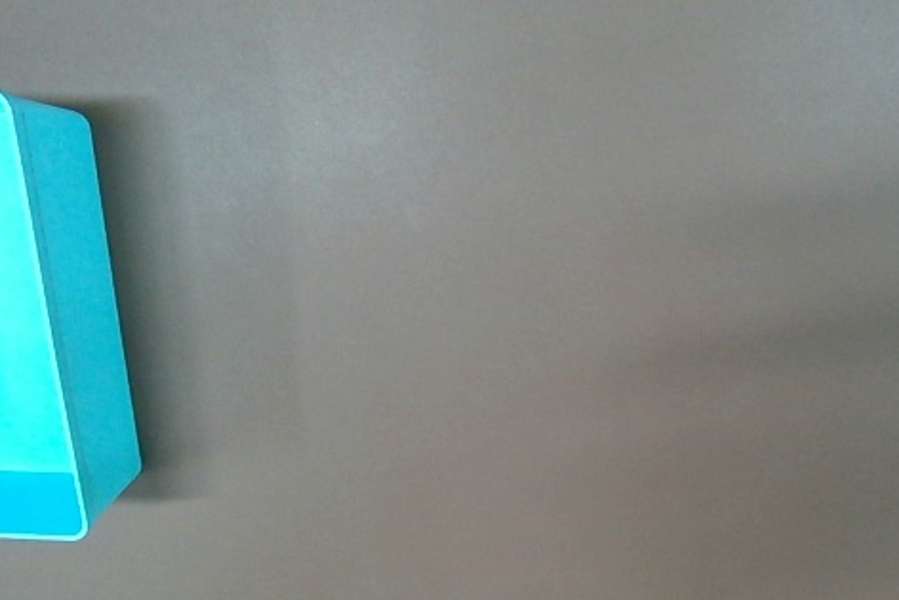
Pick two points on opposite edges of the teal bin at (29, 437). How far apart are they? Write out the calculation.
Physical size: about 32.1 cm
Edge pixels: (31, 101), (31, 538)
Apparent size = 538 - 101 = 437 px
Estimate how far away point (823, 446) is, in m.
0.633
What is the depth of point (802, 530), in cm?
65.8
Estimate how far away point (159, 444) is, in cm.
64.4
